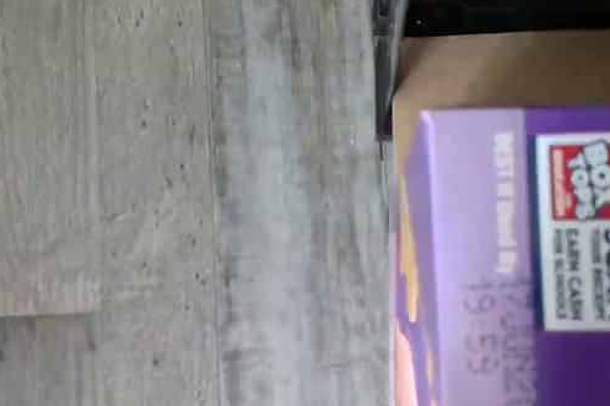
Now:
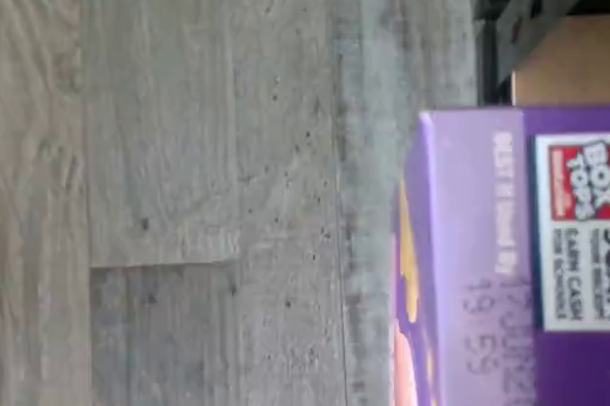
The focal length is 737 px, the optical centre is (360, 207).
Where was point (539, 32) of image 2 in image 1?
[395, 57]
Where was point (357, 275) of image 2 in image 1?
[237, 327]
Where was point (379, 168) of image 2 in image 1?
[264, 205]
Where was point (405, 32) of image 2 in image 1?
[294, 50]
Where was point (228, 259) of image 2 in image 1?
[88, 310]
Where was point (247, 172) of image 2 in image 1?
[111, 209]
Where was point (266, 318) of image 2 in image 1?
[131, 378]
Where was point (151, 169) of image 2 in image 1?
[1, 207]
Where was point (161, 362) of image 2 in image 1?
out of view
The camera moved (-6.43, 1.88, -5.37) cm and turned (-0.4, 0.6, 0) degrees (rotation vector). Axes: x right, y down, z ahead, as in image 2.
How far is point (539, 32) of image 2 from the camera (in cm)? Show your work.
In image 1: (395, 57)
Lens distortion: small
With the camera's turn undone = (395, 57) rotated by (0.4, -0.6, 0) degrees = (387, 52)
Parallax in x = 387 − 539 = -152 px
Pixels from centre = 387 − 360 = 27 px
Depth = (focal length × move right − pixels from centre × move ahead) ÷ parallax = (737 × (-6.43) − 27 × (-5.37)) ÷ (-152) = (-4738.91 − (-144.99)) ÷ (-152) = -4593.92 ÷ (-152) = 30.2 cm
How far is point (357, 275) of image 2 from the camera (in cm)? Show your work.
In image 1: (237, 327)
Lens distortion: small
With the camera's turn undone = (237, 327) rotated by (0.4, -0.6, 0) degrees = (229, 322)
Parallax in x = 229 − 357 = -128 px
Pixels from centre = 229 − 360 = -131 px
Depth = (focal length × move right − pixels from centre × move ahead) ÷ parallax = (737 × (-6.43) − (-131) × (-5.37)) ÷ (-128) = (-4738.91 − 703.47) ÷ (-128) = -5442.38 ÷ (-128) = 42.5 cm
